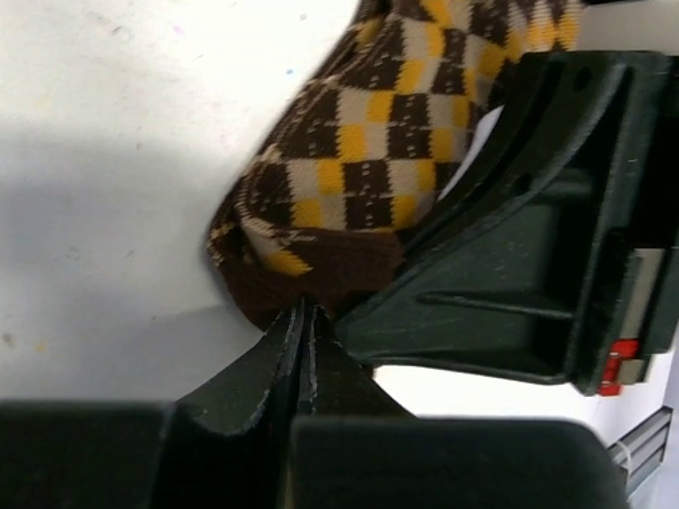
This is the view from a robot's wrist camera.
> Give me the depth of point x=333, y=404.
80 millimeters
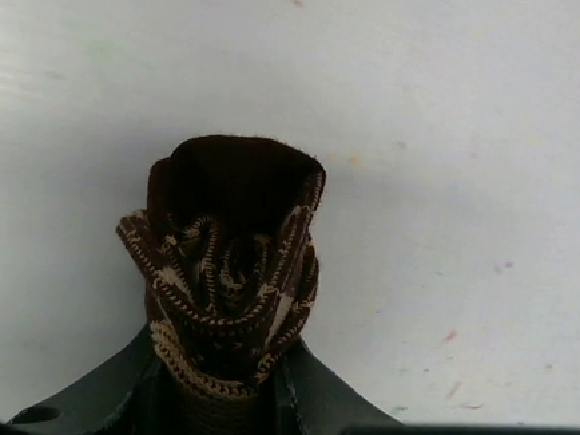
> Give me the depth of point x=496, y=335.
243 millimeters
